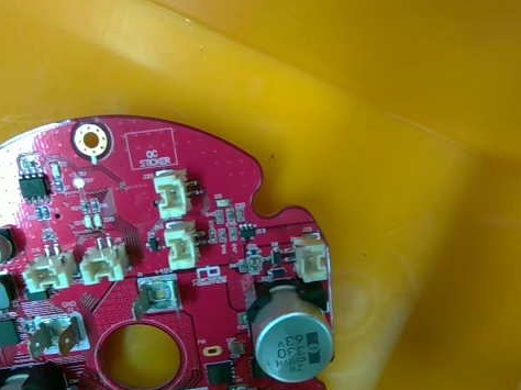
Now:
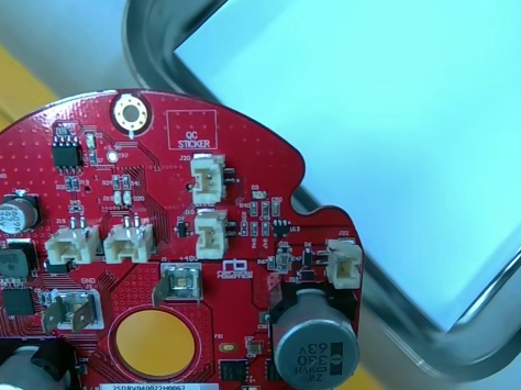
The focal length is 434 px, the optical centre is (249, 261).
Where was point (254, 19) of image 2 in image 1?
out of view
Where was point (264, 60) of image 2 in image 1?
out of view
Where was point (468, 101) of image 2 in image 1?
out of view
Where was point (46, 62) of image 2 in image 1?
out of view
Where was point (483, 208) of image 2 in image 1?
out of view
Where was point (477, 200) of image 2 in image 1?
out of view
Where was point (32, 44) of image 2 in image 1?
out of view
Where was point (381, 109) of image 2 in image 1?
out of view
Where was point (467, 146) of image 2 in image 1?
out of view
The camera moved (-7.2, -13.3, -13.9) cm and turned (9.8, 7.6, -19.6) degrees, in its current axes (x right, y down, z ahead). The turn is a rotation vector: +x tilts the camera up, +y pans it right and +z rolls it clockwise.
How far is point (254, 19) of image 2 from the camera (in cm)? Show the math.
Same point in image 1: out of view, so can't triangulate
Depth ~ 22.2 cm
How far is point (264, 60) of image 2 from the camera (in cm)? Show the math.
Same point in image 1: out of view, so can't triangulate
Depth ~ 22.3 cm
